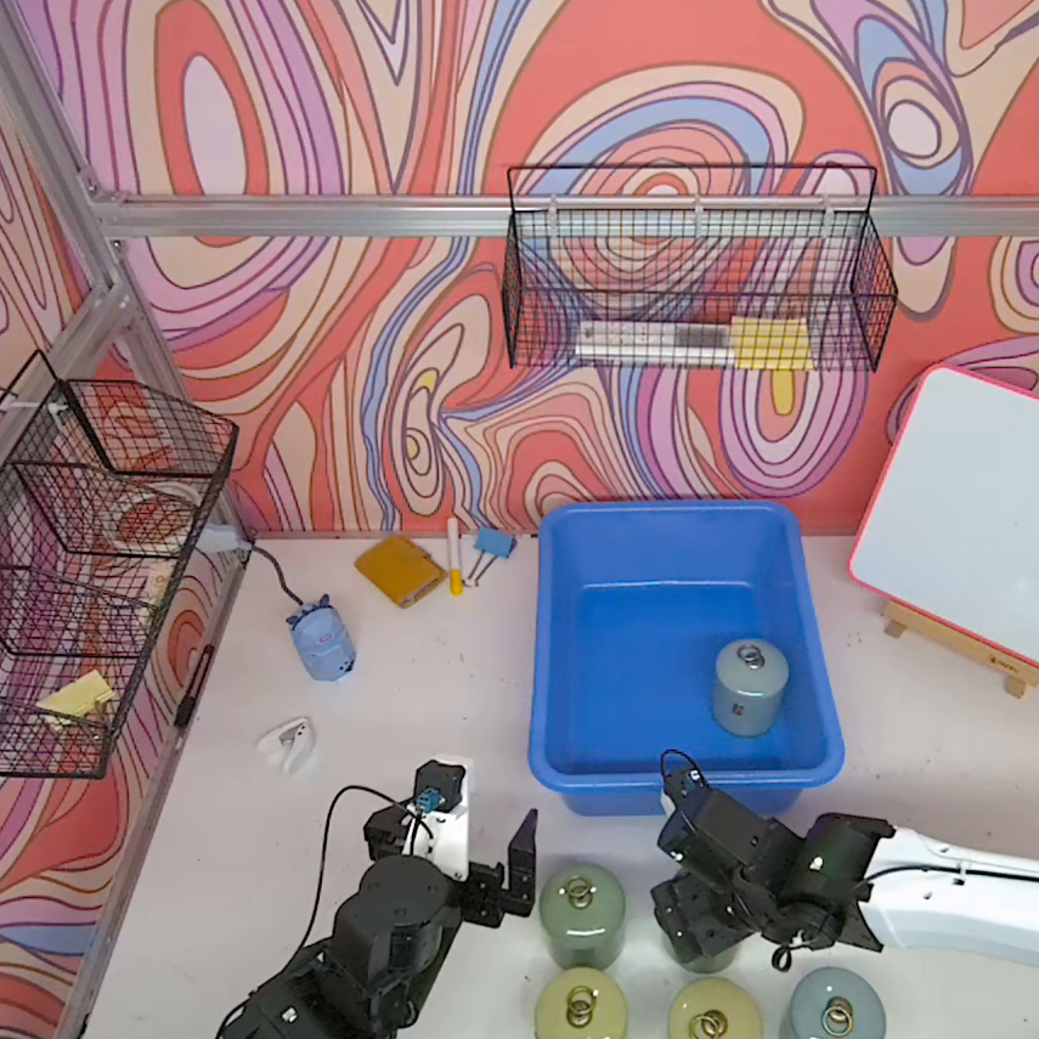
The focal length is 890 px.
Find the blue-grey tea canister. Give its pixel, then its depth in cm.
(834, 1020), 74.0 cm
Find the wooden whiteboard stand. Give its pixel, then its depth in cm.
(1021, 681), 102.6 cm
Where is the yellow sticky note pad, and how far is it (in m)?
(397, 565), 1.181 m
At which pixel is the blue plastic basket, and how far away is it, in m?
(633, 608), 1.176 m
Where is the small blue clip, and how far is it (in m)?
(496, 545), 1.212 m
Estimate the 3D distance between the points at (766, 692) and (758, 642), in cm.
5.7
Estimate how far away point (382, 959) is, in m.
0.566
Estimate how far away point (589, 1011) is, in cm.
74.5
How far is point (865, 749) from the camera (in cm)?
101.1
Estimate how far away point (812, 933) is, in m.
0.574
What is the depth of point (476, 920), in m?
0.709
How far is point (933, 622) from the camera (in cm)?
106.5
